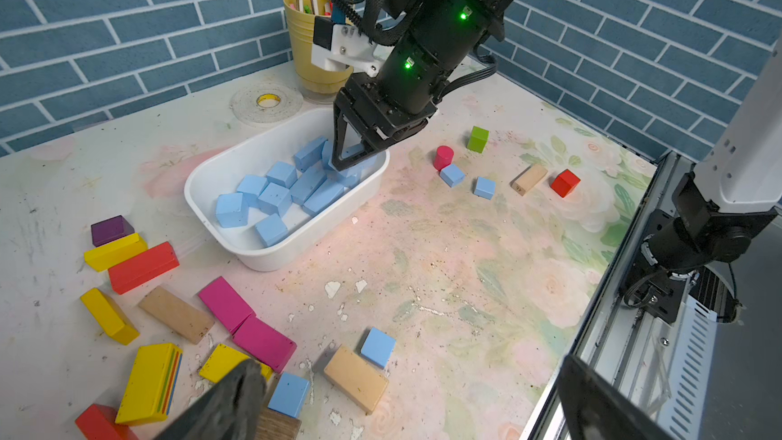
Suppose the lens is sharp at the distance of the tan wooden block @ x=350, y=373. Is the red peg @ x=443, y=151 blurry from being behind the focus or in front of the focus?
behind the focus

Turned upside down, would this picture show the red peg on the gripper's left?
yes

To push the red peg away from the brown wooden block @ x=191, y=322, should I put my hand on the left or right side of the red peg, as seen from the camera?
left

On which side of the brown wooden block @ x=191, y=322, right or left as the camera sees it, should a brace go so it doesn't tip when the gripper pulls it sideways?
right

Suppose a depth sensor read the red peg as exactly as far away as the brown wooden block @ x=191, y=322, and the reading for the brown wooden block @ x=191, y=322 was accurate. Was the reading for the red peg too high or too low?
too low

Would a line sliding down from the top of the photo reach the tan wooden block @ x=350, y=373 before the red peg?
no

